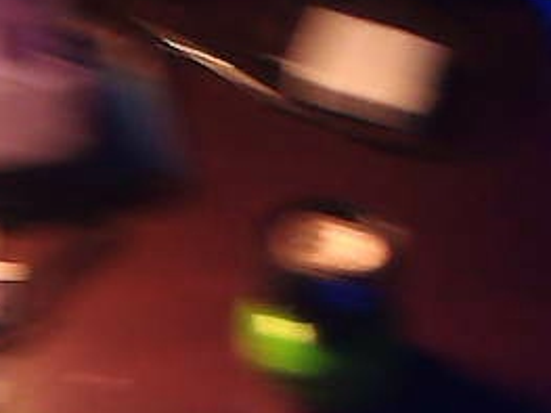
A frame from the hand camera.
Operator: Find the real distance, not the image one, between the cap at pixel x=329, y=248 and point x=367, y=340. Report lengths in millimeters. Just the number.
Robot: 58
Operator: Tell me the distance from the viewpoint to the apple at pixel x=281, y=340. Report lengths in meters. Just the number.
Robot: 0.487
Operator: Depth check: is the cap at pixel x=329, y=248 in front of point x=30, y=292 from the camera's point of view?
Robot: yes
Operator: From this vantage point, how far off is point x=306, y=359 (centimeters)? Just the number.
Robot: 48.5
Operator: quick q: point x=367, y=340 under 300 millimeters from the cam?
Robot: no
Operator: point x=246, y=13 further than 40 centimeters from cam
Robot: yes
